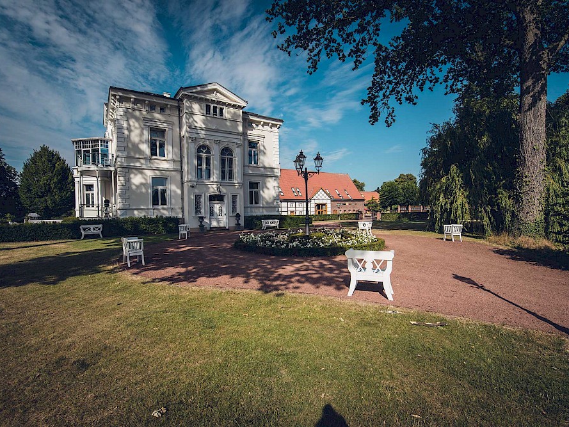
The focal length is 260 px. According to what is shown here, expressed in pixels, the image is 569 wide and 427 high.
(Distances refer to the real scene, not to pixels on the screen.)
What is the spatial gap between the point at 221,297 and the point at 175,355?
227 cm

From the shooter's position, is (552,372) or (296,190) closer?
(552,372)

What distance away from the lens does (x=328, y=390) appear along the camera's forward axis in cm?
275

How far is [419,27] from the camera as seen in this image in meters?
12.8

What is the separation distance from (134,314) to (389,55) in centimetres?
1665

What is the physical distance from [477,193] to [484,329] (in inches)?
591

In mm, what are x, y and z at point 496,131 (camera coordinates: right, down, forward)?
(12785, -4948, 15850)

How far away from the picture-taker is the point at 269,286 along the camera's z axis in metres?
6.43

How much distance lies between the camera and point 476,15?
12.3 meters

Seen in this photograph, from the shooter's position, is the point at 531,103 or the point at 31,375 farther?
the point at 531,103

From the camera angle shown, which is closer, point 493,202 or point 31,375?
point 31,375

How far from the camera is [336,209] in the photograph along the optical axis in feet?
166

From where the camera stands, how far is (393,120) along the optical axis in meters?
16.2

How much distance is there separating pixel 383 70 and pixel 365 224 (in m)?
8.98

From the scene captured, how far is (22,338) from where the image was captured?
3907 mm

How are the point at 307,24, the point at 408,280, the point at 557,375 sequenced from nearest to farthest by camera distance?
the point at 557,375 < the point at 408,280 < the point at 307,24

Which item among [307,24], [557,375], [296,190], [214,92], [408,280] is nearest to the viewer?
[557,375]

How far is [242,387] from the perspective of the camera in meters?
2.79

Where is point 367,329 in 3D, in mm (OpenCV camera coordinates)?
(1301, 1817, 4104)

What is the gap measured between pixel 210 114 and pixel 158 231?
35.8 ft

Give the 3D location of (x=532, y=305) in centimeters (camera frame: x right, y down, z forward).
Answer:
(493, 183, 521)

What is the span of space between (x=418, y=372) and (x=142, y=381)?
10.3 feet

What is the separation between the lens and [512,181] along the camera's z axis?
14.2 meters
